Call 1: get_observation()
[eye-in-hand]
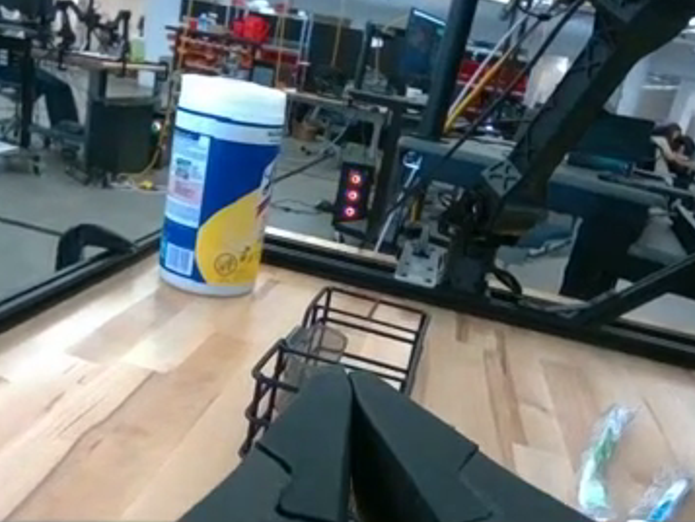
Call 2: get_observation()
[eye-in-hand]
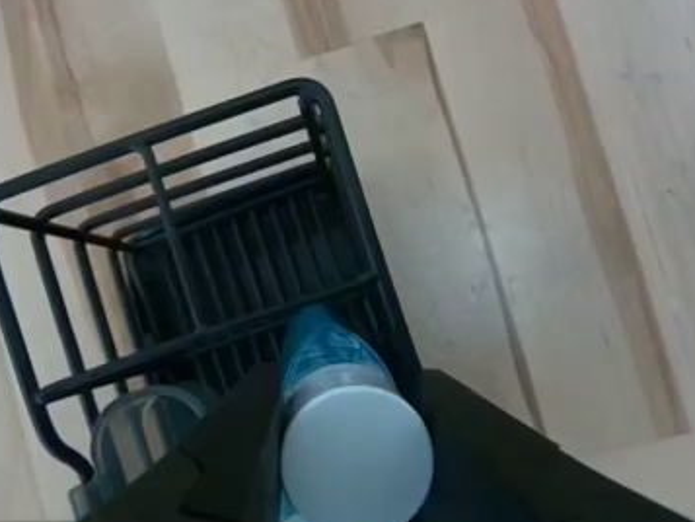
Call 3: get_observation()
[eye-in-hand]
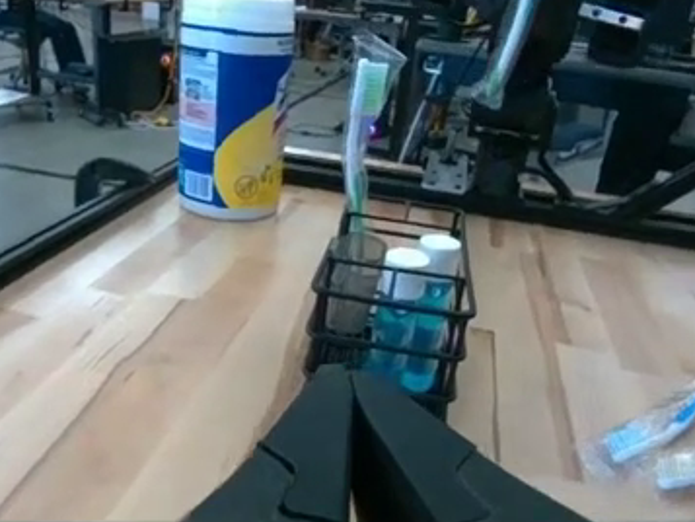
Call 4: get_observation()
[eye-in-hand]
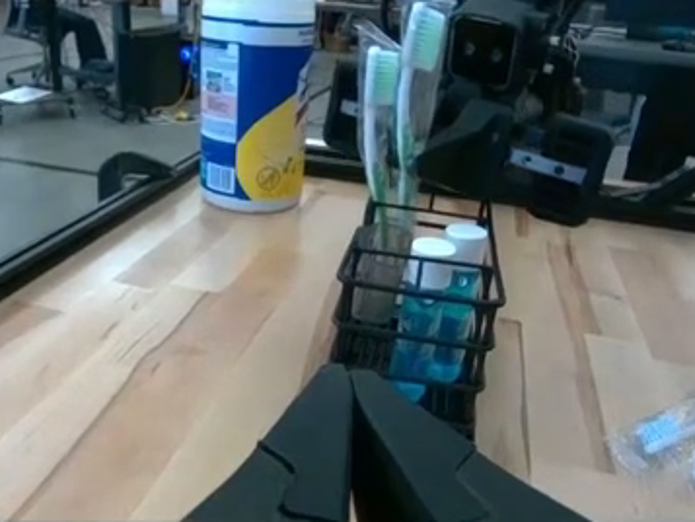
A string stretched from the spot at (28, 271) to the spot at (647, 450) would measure 45.5 centimeters.
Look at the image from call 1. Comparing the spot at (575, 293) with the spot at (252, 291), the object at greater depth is the spot at (575, 293).
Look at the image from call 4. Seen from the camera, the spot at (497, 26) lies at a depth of 40.7 centimeters.
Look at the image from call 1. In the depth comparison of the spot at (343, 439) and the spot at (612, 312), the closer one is the spot at (343, 439).
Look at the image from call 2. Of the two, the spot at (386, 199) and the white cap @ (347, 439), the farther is the spot at (386, 199).
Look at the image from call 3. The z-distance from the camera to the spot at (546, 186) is 82.1 centimeters.
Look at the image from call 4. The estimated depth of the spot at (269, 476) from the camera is 6.6 centimeters.
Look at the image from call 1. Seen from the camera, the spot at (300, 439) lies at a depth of 7.6 centimeters.
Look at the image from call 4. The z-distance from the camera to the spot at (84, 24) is 386.7 centimeters.
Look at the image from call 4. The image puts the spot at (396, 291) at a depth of 33.7 centimeters.
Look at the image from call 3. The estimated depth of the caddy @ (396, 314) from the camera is 35.9 centimeters.
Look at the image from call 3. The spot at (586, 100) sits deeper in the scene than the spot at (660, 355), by 60.8 centimeters.
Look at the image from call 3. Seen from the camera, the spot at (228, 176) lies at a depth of 64.1 centimeters.
